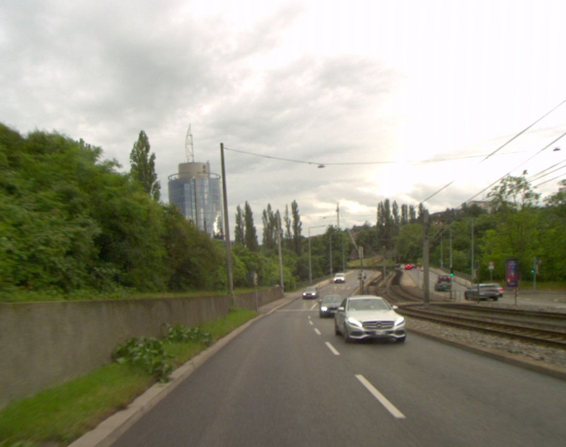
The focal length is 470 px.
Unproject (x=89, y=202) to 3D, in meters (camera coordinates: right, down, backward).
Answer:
(-4.72, -0.45, -11.38)

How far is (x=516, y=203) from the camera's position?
219ft

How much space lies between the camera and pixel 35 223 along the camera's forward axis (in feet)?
29.1

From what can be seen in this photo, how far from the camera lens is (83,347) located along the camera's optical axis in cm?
768

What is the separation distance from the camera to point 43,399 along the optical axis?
19.6 feet

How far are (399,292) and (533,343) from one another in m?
49.8

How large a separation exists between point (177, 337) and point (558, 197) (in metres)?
56.5

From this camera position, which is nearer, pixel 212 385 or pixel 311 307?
pixel 212 385

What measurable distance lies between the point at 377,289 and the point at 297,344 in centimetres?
5677

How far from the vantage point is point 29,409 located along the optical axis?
218 inches

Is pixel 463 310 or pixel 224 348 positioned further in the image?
pixel 463 310

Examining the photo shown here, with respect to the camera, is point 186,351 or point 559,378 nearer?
point 559,378

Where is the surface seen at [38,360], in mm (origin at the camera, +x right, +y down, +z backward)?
(-3467, 1941, -6220)

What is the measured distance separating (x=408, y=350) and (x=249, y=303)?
27104mm

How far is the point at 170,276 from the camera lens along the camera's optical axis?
63.1 feet

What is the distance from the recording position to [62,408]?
554 centimetres

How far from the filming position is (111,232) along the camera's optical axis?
13.5 metres

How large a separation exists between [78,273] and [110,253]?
1587mm

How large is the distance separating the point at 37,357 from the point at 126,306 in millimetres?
4109

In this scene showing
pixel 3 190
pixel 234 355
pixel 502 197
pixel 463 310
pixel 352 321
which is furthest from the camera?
pixel 502 197

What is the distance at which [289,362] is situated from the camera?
10936 mm

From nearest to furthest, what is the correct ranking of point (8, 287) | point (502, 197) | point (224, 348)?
point (8, 287), point (224, 348), point (502, 197)

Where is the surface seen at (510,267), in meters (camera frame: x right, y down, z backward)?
(29.04, 6.08, -60.68)
